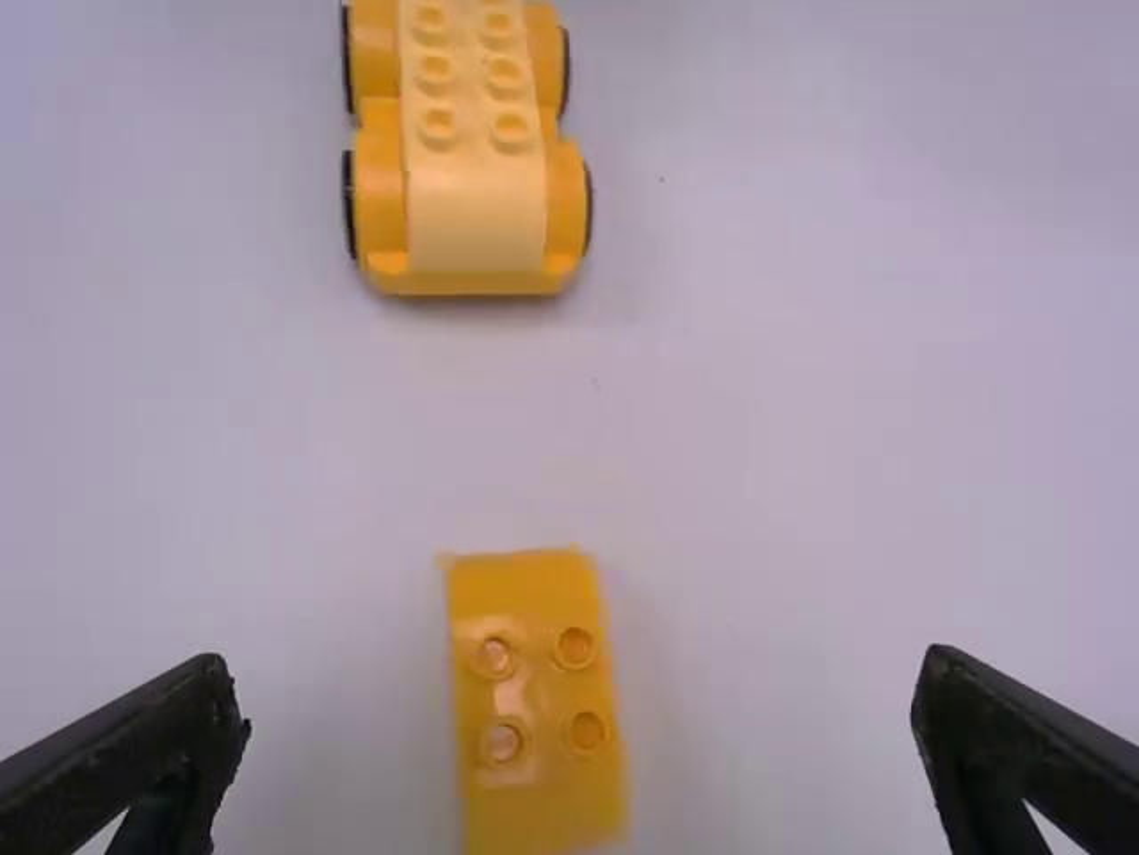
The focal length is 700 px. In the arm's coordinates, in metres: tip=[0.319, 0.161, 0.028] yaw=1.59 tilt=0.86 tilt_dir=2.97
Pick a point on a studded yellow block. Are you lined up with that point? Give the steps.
Studded yellow block: pixel (538, 706)
Spot straight below the gripper: (530, 699)
Gap right in the image ≈ 0.002 m
Gap up in the image ≈ -0.001 m
Image right, in the arm's axes = (cos(yaw), sin(yaw)) = (cos(1.59), sin(1.59)) = (-0.019, 1.000)
Image up, in the arm's axes = (-sin(yaw), cos(yaw)) = (-1.000, -0.019)
Move = gap right × image right + gap up × image up = 0.002 × (-0.019, 1.000) + (-0.001) × (-1.000, -0.019) = (0.001, 0.002) m
Target = tip + move = (0.319, 0.161) + (0.001, 0.002) = (0.320, 0.163) m
Distance to move = √(0.001² + 0.002²) = 0.002 m
Lined up (within 0.02 m)? 0.002 < 0.02, so yes
